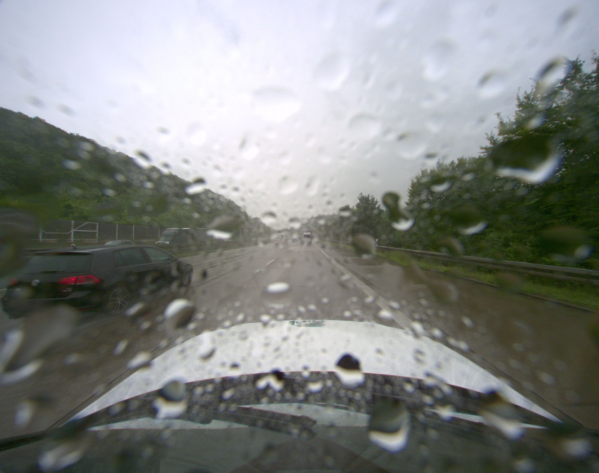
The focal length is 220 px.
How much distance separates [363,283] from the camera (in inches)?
283

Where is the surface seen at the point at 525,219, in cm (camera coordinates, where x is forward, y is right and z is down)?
(1079, 1070, -75)

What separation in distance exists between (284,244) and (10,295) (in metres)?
34.9

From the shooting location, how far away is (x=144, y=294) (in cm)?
529

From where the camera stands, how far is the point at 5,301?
9.33 ft

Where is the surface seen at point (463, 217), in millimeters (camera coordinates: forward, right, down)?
(14612, 10420, -1138)

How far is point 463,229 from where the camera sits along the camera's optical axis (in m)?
13.7

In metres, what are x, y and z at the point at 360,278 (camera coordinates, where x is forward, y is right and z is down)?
(7.75, 1.96, 1.48)

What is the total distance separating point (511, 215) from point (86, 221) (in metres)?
53.0

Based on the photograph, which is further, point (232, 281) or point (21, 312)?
point (232, 281)

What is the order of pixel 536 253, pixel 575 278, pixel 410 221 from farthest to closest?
1. pixel 410 221
2. pixel 536 253
3. pixel 575 278

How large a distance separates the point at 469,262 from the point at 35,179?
100585mm

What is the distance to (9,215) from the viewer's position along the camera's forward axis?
27.5m

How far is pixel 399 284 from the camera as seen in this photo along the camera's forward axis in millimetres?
6819

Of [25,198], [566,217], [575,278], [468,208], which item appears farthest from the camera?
[25,198]

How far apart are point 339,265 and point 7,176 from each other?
9149cm

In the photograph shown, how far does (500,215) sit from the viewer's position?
12418mm

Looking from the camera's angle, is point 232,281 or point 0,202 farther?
point 0,202

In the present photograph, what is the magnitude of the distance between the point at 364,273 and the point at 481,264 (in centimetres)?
393

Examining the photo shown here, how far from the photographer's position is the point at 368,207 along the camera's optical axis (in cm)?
4138

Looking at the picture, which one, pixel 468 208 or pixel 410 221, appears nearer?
pixel 468 208

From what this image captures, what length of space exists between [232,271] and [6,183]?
87.9 metres

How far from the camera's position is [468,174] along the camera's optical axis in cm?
1359
